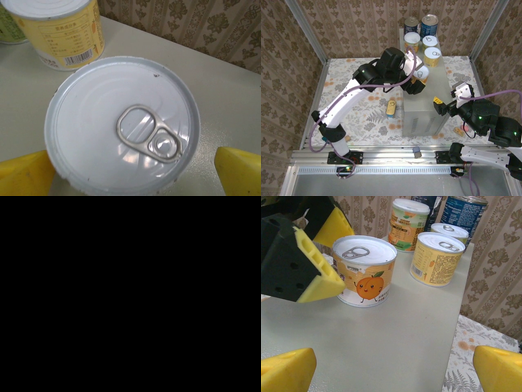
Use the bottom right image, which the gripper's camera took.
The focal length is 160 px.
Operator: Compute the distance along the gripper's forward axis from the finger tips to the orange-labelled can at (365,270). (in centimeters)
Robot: 8.9cm along the approach axis.
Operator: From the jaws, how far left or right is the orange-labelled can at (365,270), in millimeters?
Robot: 29mm to the left, roughly.
